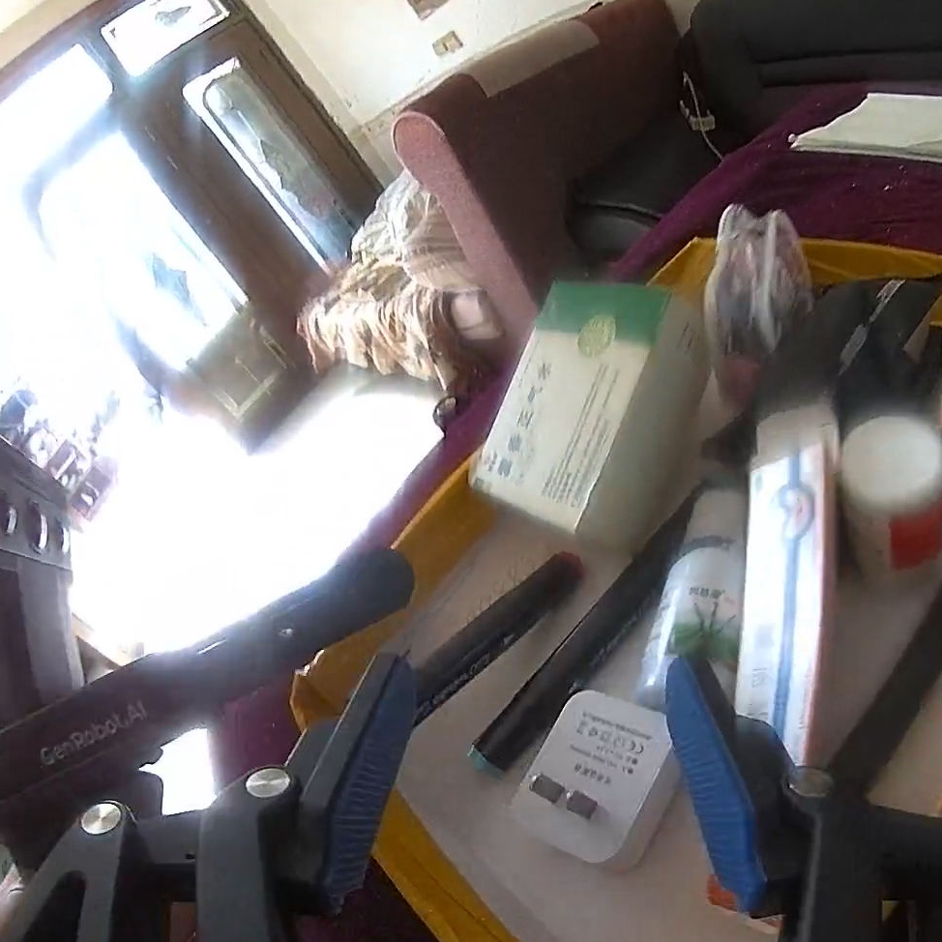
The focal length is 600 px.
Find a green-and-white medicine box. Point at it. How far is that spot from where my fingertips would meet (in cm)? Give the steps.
Where the fingertips would meet: at (542, 685), depth ≈ 12.9 cm
Green-and-white medicine box: at (597, 407), depth ≈ 21.8 cm
Forward = object depth − fingertip depth = 21.8 − 12.9 = 8.9 cm
Right of the fingertips ≈ 2.1 cm
Down from the fingertips ≈ -7.8 cm
Total distance = √(forward² + right² + down²) = √(8.9² + 2.1² + (-7.8)²) = 12.0 cm
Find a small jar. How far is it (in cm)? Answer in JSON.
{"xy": [897, 494], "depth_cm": 13.8}
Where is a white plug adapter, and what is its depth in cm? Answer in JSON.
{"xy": [602, 789], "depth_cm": 15.7}
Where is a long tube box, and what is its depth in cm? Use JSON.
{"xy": [790, 601], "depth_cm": 14.5}
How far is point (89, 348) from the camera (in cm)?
246.6
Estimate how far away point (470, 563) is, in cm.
27.8
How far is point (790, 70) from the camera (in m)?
1.031
